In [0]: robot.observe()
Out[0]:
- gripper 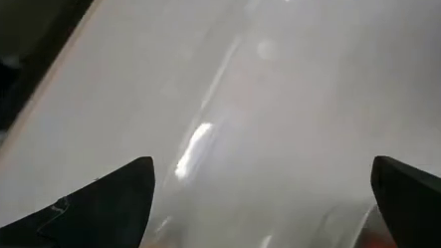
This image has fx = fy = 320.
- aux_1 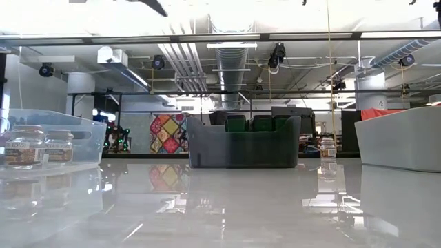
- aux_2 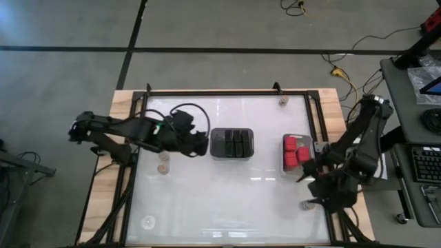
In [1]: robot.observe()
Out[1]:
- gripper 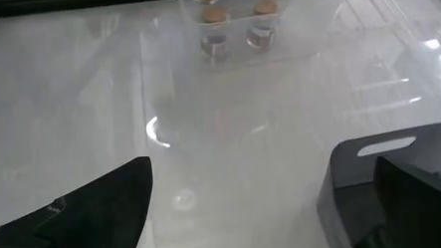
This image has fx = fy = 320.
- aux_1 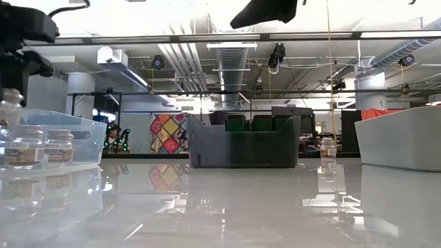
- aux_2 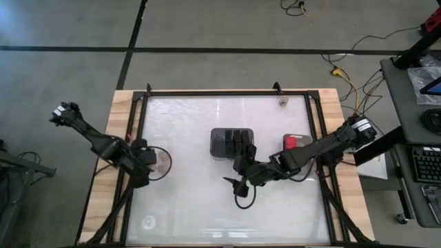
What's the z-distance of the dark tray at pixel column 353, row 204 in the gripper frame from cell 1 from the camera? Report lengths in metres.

0.31 m

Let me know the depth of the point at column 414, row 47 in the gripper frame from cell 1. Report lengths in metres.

0.44 m

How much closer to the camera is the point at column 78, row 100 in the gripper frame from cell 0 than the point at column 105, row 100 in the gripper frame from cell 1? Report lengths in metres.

0.10 m

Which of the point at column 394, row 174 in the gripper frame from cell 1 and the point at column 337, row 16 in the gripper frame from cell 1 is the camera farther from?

The point at column 337, row 16 in the gripper frame from cell 1

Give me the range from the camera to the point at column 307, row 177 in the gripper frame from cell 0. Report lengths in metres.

0.29 m

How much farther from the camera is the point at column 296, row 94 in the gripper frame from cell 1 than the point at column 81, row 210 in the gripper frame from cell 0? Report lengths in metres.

0.32 m

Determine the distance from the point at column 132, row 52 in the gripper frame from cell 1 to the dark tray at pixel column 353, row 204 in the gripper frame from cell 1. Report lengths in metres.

0.33 m

